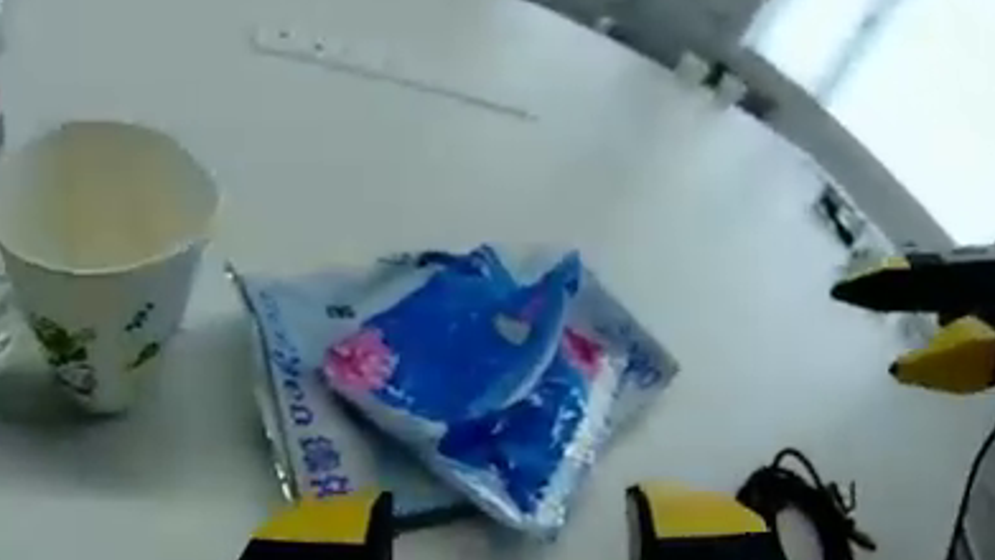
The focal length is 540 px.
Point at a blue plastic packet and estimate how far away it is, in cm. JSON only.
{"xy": [472, 367], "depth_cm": 21.1}
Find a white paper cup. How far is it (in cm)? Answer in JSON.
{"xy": [103, 210], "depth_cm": 14.5}
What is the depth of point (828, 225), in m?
0.960
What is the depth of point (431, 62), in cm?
51.7
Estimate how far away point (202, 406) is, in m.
0.172
